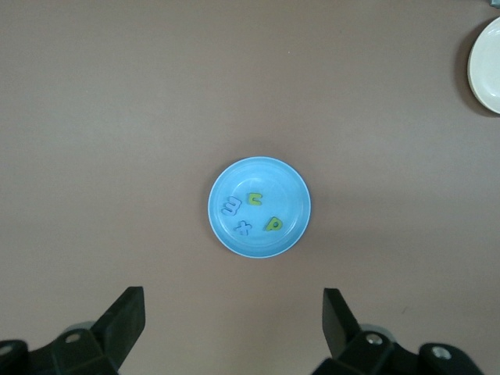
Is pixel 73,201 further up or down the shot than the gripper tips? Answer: Up.
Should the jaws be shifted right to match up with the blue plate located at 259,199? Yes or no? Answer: Yes.
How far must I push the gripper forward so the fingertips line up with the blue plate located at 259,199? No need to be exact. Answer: 0.44 meters.
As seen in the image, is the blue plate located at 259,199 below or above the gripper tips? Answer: Above.
